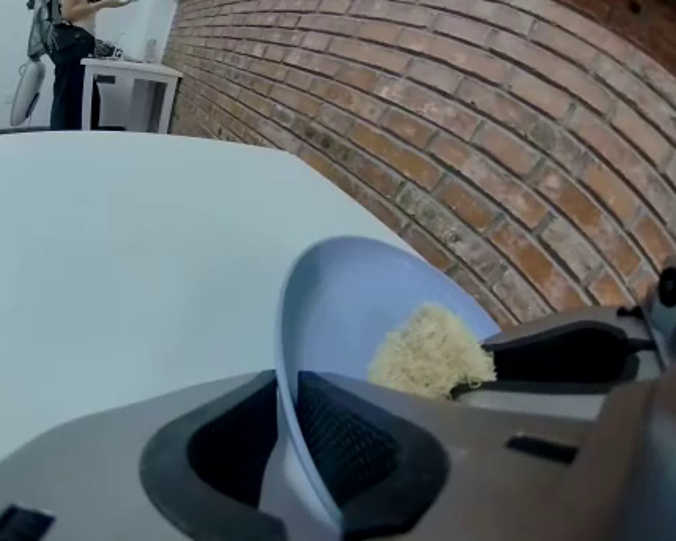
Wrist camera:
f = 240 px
pixel (246, 150) or pixel (320, 229) nearer to camera
Between pixel (246, 150) and pixel (320, 229), the one that comes first in depth is pixel (320, 229).
Need depth of pixel (207, 104) from the camera. No need to be exact.
The distance from the camera to pixel (207, 104) is 857 millimeters.
Pixel (489, 120) and pixel (238, 208): which is further from the camera?
Of pixel (489, 120) and pixel (238, 208), the one farther from the camera is pixel (489, 120).
Pixel (350, 294) — depth? No need to be exact.
The estimated depth of pixel (350, 294) from the camera is 182 millimeters.
Could you estimate how far pixel (396, 303) is from the camera? No need to be exact.
The depth of pixel (396, 303) is 205 millimeters.
